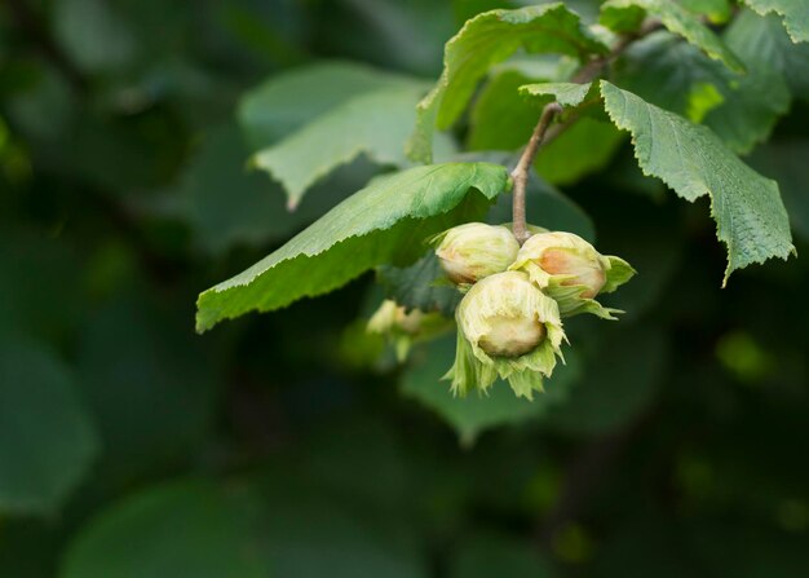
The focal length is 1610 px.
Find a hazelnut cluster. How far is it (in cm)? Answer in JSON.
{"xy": [518, 300], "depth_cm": 32.2}
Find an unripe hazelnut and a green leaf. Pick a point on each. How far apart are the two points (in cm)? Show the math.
Unripe hazelnut: pixel (503, 314), depth ≈ 32.2 cm
Green leaf: pixel (354, 238), depth ≈ 35.9 cm
Difference across the image ≈ 3.5 cm
Depth difference = 35.9 - 32.2 = 3.7 cm
Total distance = √(difference across the image² + depth difference²) = √(3.5² + 3.7²) = 5.1 cm
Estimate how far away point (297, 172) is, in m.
0.460
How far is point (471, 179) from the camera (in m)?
0.347
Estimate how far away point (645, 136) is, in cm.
33.7
